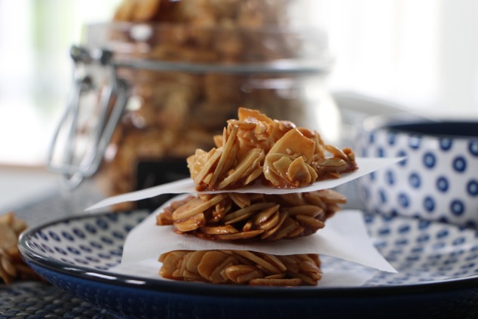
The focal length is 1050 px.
* **the glass jar located at x=182, y=95 z-depth (cm):** 48.5
* **estimated depth of the metal clasp on jar located at x=87, y=115 (cm):** 54.0
* **the top almond cookie located at x=267, y=156 depth value (cm):** 33.4
* **range the top almond cookie located at x=267, y=156 to the caramelized almond brittle located at x=252, y=215 (cm):** 2.0
* **the glass jar located at x=182, y=95–the metal clasp on jar located at x=87, y=115 distance (cm):** 7.6
* **viewer distance to the caramelized almond brittle located at x=252, y=215 (cm):** 33.8
